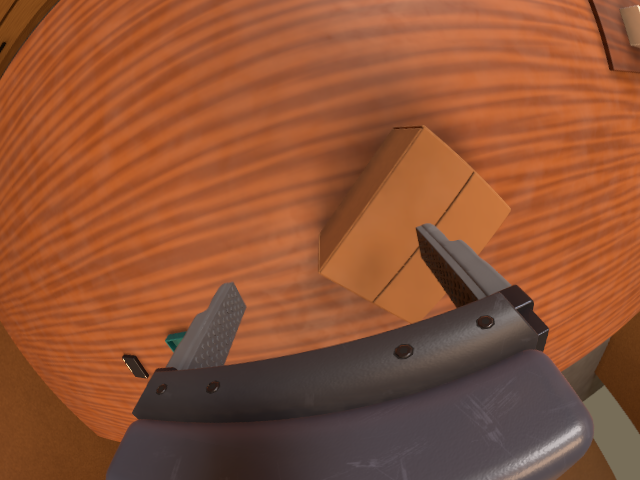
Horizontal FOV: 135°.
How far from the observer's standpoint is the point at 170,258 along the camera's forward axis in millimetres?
308

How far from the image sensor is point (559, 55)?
0.20m

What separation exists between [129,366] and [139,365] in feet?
0.10

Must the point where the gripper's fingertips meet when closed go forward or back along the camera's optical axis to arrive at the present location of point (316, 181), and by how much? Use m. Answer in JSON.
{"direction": "forward", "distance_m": 0.118}

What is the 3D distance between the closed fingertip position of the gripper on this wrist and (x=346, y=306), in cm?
19.0

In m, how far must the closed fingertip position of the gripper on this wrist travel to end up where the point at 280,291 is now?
0.18

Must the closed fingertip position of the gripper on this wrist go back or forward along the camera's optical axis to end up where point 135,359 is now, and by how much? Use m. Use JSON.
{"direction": "forward", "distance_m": 0.223}

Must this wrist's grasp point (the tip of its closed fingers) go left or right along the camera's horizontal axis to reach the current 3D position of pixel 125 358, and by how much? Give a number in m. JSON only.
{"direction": "left", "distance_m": 0.359}

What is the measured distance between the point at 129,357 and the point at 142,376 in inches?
1.92

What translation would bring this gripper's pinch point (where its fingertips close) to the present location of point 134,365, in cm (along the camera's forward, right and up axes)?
(22.7, -34.4, -21.3)

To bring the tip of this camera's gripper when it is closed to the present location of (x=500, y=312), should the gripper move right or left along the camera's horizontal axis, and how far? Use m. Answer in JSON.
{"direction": "right", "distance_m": 0.040}

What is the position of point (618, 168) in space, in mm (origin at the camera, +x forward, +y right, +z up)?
(246, 503, 121)

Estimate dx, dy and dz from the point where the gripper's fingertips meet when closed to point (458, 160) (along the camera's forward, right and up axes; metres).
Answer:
(0.024, 0.100, 0.077)

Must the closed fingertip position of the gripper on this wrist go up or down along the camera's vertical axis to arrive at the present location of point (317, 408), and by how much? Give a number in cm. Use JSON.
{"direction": "down", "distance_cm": 1.7}

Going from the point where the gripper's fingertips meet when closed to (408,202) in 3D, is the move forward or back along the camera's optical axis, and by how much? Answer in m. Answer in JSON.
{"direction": "forward", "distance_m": 0.037}

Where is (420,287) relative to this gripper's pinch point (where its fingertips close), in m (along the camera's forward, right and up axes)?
(0.064, 0.083, -0.023)

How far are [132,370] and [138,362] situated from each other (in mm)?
35

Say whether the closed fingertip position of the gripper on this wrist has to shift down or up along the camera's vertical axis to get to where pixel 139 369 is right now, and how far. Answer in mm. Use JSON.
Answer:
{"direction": "down", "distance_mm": 221}

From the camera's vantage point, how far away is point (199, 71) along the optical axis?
227 millimetres

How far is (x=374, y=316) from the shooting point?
13.28 inches
